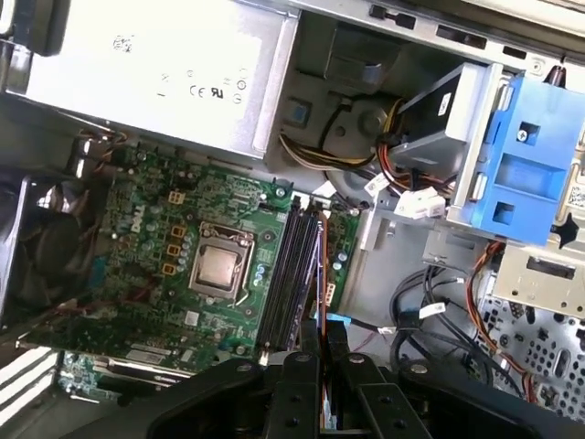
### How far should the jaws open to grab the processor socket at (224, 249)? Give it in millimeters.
The breadth of the processor socket at (224, 249) is about 50 mm.

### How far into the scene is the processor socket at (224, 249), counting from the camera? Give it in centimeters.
Along the camera's viewing axis, the processor socket at (224, 249) is 33.7 cm out.

